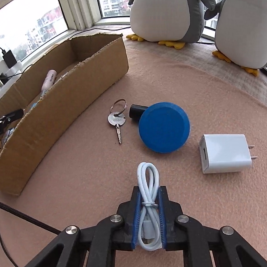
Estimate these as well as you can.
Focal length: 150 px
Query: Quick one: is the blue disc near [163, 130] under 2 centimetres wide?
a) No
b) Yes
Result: a
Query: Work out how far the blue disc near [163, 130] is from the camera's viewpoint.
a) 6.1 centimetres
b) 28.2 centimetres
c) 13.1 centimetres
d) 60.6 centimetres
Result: c
